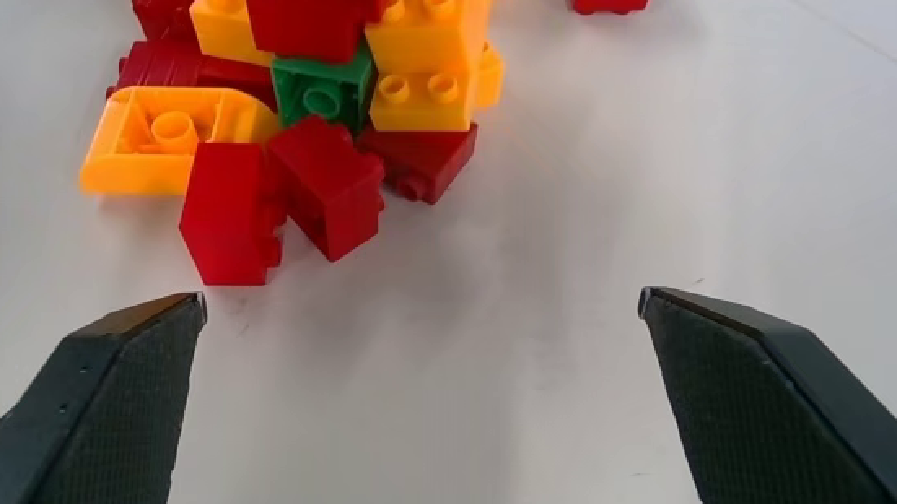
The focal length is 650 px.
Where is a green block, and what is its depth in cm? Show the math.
Position in the image: (319, 90)
Endpoints: (277, 100), (373, 83)
Span in the image = √((373 - 277)² + (100 - 83)²) = 97 px
True span ≈ 2.8 cm
Depth = focal length · true span / span in the image = 650 · 2.8 / 97 = 18.8 cm
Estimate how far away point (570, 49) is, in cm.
24.6
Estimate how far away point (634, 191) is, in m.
0.208
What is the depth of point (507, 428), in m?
0.166
